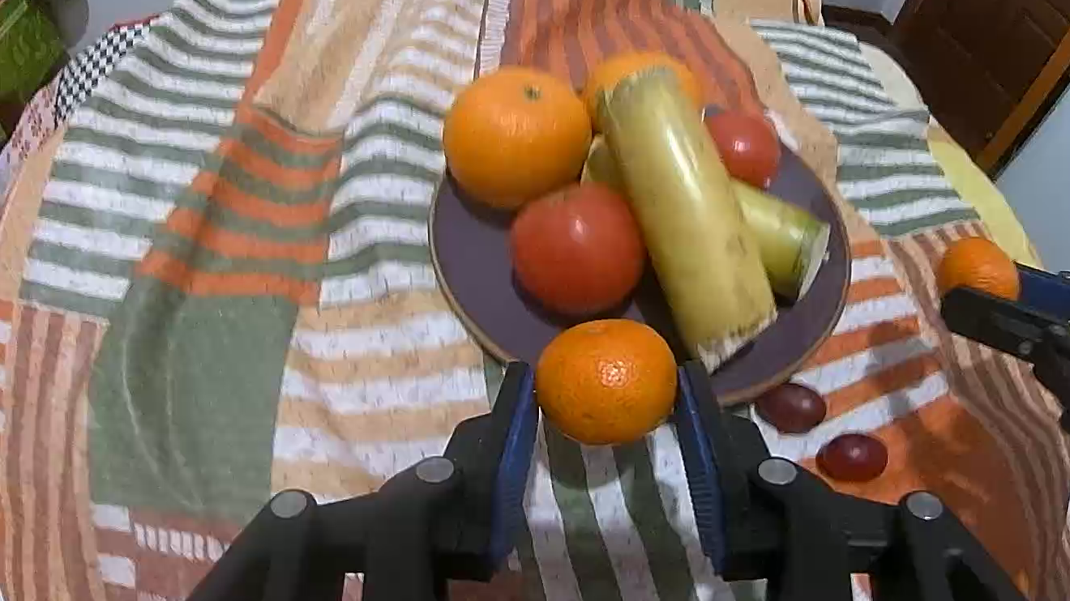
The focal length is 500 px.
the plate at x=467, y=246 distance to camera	20.2 centimetres
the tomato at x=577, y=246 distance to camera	17.1 centimetres
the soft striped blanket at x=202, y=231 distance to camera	17.3 centimetres
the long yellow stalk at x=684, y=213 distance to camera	16.7 centimetres
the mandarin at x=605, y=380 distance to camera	10.6 centimetres
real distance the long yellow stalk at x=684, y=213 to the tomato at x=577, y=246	3.8 centimetres
